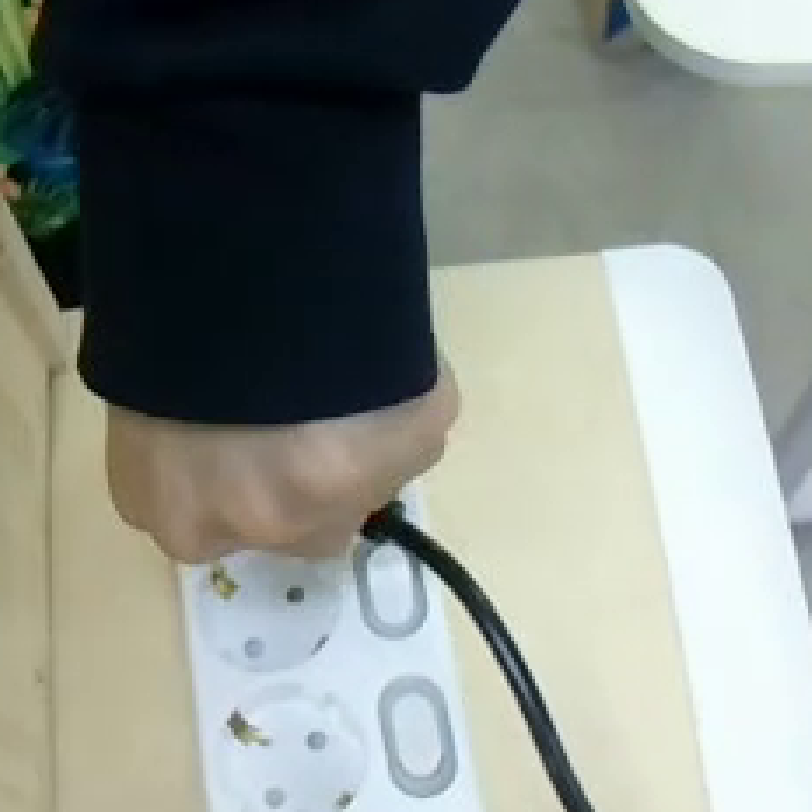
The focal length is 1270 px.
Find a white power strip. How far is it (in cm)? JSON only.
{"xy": [334, 729], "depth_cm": 31.8}
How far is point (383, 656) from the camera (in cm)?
32.5
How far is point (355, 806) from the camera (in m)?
0.310
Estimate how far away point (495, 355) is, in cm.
39.9
